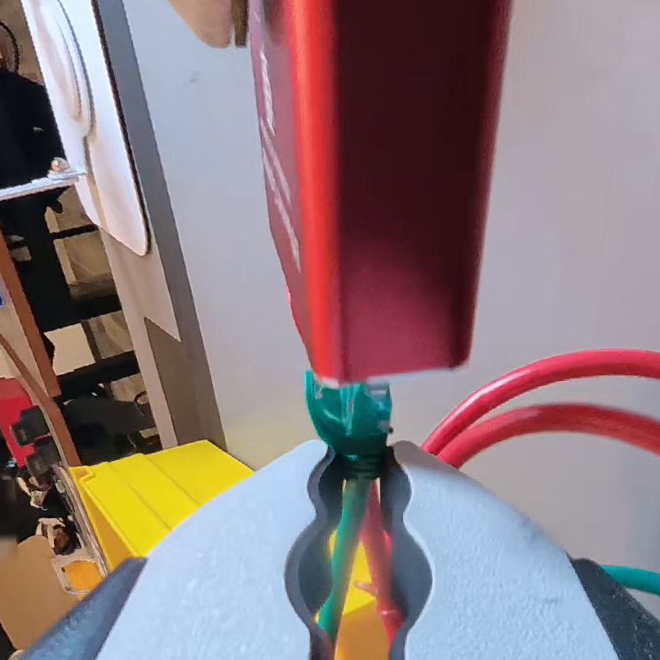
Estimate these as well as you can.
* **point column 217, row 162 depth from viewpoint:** 35 cm
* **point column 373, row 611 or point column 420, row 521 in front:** Point column 420, row 521
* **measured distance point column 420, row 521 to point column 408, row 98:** 6 cm
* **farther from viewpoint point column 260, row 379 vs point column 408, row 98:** Point column 260, row 379
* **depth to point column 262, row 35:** 9 cm
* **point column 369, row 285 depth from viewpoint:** 8 cm
